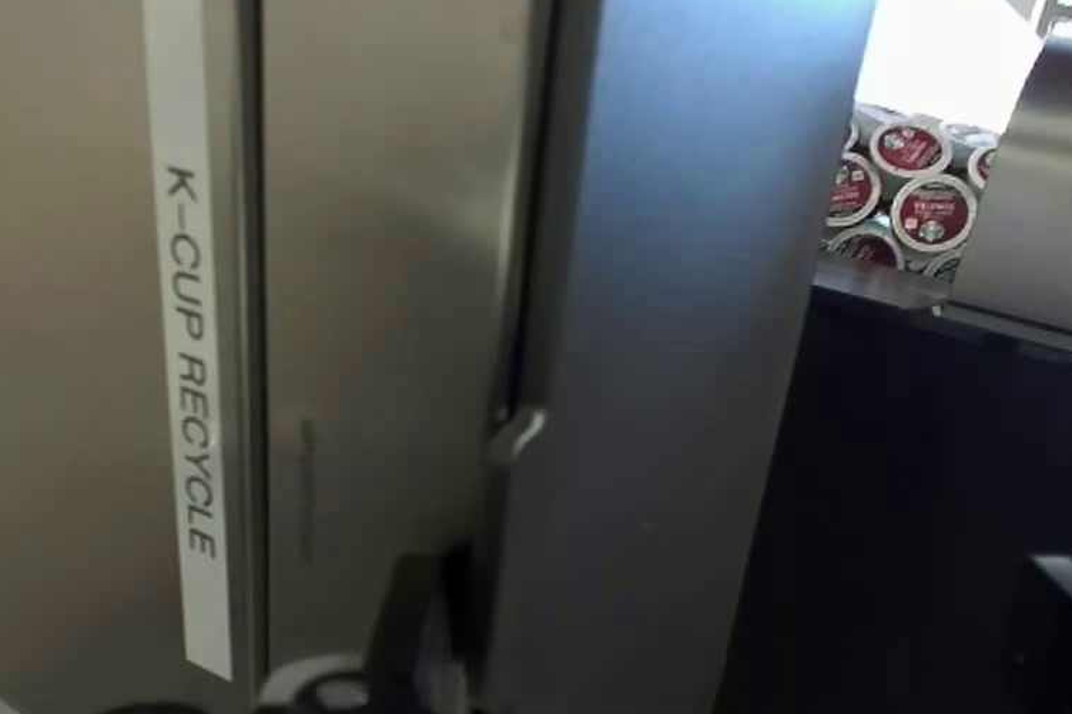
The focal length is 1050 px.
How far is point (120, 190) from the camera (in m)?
0.17
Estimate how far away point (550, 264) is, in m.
0.13
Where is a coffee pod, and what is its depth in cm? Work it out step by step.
Location: (937, 204)
Endpoints: (933, 176), (933, 254)
Span in pixels = 254 - 176 = 78 px
Real span ≈ 5.0 cm
Distance = focal length · real span / span in pixels = 1050 · 5.0 / 78 = 67.3 cm
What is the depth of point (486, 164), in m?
0.13
